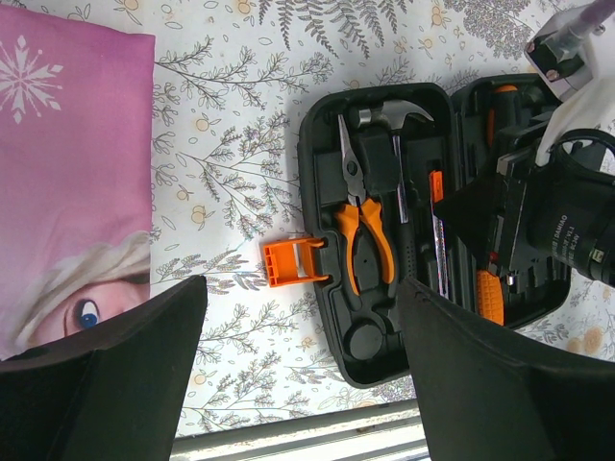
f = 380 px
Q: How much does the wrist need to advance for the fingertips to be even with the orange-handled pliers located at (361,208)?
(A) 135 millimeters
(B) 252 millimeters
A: (A)
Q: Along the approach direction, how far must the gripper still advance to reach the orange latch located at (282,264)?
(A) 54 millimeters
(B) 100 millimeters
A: (B)
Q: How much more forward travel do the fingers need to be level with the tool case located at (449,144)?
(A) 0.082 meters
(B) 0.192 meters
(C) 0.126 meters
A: (B)
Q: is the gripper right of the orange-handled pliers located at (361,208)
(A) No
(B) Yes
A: (A)
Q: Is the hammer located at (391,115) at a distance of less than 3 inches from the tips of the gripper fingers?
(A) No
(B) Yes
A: (A)
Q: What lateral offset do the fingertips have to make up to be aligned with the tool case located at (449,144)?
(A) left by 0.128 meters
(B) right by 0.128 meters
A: (B)
